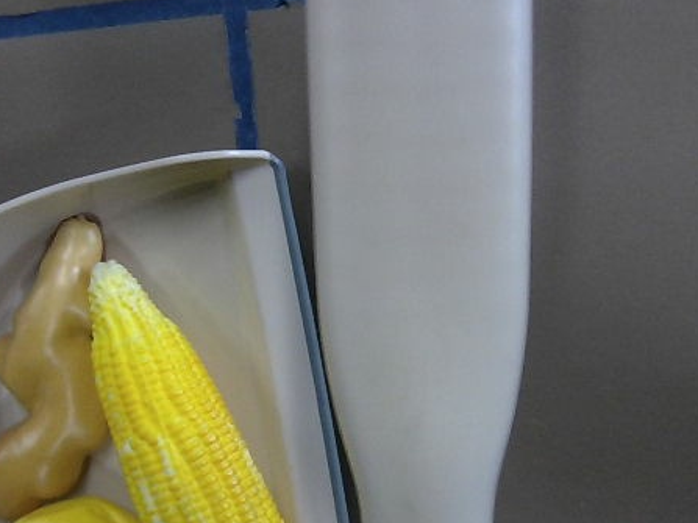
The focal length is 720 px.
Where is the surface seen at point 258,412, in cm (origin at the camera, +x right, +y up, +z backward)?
(-3.9, -6.5, -31.0)

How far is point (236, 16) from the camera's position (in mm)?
299

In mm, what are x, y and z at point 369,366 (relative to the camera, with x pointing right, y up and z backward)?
(3, -16, -107)

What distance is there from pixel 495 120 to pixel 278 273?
0.204m

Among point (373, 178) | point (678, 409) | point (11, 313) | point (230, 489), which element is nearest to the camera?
point (373, 178)

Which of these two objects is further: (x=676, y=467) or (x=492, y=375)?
(x=676, y=467)

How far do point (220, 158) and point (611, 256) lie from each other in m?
0.161

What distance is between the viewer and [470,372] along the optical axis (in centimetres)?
10.6

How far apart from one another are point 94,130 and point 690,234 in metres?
0.251

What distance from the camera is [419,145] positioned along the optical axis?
0.338 ft

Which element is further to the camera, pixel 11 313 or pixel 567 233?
pixel 11 313

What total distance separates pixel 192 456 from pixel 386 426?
0.177 meters

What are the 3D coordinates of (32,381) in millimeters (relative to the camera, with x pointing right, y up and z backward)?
(-131, -50, -300)

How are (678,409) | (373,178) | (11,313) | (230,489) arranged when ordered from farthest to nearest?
(11,313)
(678,409)
(230,489)
(373,178)

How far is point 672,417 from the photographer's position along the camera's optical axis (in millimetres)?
291

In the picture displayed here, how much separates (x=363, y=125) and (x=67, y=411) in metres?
0.240

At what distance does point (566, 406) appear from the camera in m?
0.299

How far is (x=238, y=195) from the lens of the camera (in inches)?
11.84

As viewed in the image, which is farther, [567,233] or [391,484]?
[567,233]

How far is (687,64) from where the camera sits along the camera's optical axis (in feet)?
0.888

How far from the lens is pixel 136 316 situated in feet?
0.923

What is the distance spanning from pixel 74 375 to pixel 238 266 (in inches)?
3.16

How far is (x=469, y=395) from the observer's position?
10.6 cm
